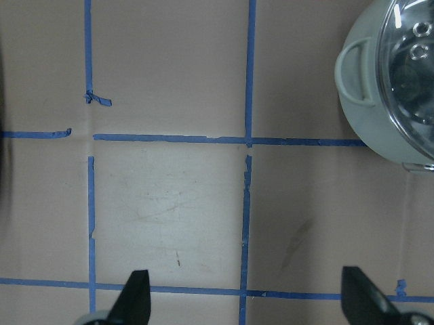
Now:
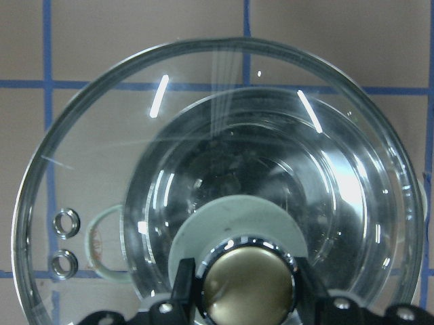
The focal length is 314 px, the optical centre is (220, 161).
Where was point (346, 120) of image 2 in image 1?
out of view
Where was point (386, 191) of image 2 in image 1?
out of view
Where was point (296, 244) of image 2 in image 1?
out of view
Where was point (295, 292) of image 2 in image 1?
moved
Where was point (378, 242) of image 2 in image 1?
out of view
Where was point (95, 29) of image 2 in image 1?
out of view
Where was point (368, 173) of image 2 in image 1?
out of view
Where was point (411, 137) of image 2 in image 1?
out of view
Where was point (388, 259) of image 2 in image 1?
out of view
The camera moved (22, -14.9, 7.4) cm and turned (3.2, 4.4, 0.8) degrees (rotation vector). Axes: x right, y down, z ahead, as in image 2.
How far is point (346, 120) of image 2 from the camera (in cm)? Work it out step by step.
Same point in image 1: out of view, so can't triangulate
Depth ≈ 21.2 cm
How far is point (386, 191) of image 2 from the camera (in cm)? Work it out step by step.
Same point in image 1: out of view, so can't triangulate
Depth ≈ 21.5 cm
